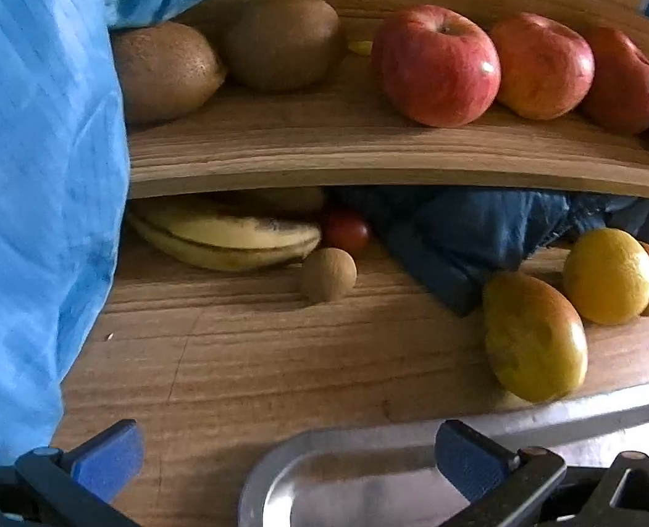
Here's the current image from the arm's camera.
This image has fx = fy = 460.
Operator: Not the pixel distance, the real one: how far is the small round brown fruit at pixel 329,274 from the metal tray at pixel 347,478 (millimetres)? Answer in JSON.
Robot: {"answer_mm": 99}
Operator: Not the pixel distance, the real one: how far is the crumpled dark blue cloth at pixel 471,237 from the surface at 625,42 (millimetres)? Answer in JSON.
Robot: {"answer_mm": 174}
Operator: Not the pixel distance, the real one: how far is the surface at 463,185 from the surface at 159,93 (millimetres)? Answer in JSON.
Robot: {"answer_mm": 157}
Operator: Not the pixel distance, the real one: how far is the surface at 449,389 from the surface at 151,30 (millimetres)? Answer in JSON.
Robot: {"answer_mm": 227}
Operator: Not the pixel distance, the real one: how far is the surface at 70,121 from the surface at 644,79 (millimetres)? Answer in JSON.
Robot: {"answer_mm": 305}
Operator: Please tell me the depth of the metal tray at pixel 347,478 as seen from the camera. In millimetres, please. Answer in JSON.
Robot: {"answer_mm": 185}
